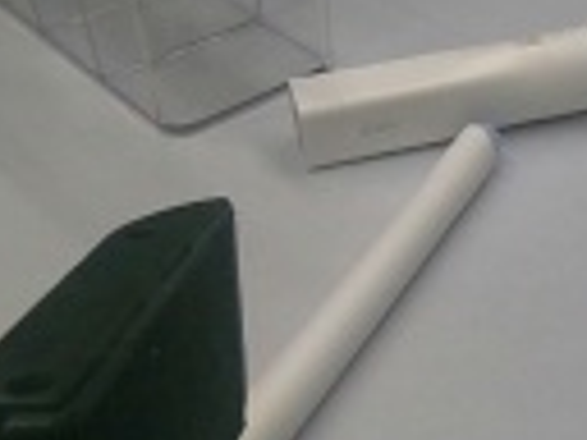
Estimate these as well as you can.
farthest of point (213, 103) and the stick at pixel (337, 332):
point (213, 103)
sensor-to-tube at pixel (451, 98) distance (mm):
268
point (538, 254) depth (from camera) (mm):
238
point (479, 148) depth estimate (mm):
257
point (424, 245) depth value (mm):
235
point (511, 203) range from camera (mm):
254
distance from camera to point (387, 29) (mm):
332
